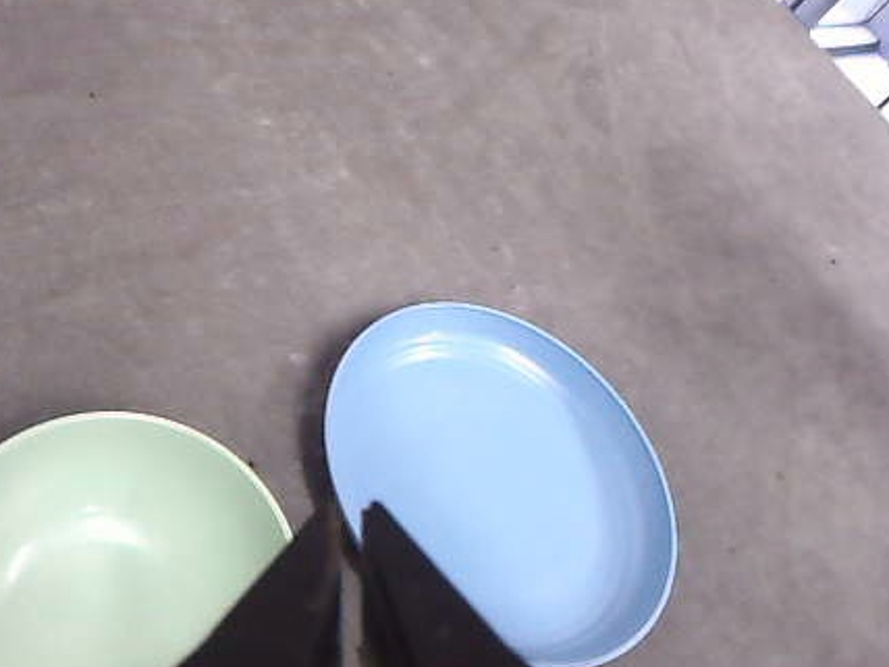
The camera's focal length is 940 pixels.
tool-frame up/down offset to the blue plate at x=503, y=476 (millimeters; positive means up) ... -187
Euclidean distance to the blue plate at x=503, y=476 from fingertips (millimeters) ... 387
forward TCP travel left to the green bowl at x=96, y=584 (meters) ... 0.219
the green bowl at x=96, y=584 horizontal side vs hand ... left
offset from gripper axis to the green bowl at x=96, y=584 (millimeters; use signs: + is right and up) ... [-106, -172]
